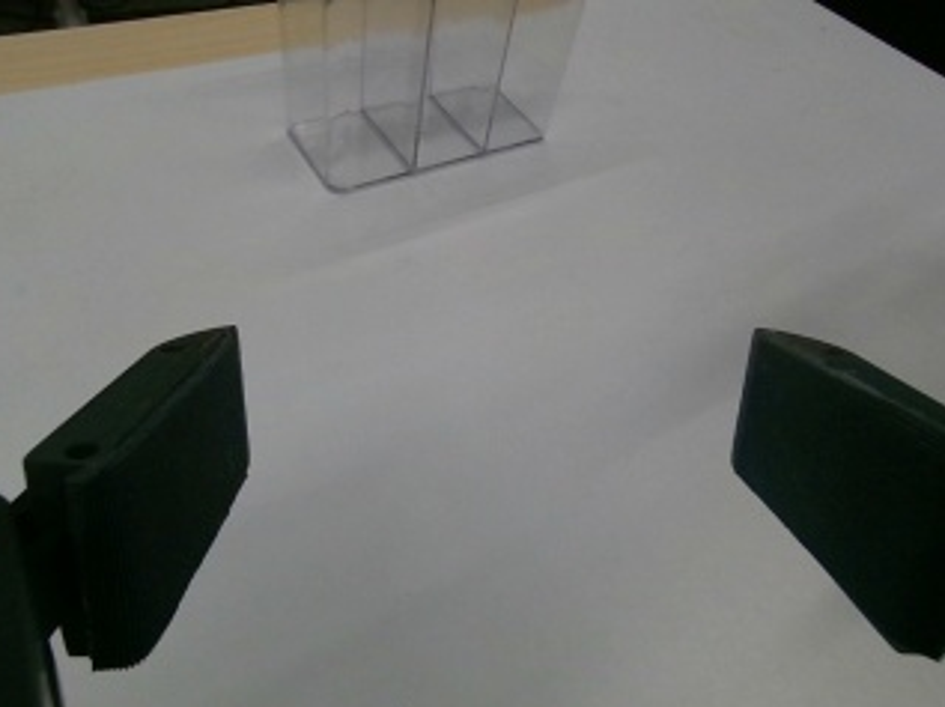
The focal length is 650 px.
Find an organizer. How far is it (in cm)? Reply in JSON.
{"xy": [421, 79], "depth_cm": 27.8}
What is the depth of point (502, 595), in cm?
19.9
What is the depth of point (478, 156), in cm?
33.4
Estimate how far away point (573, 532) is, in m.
0.21
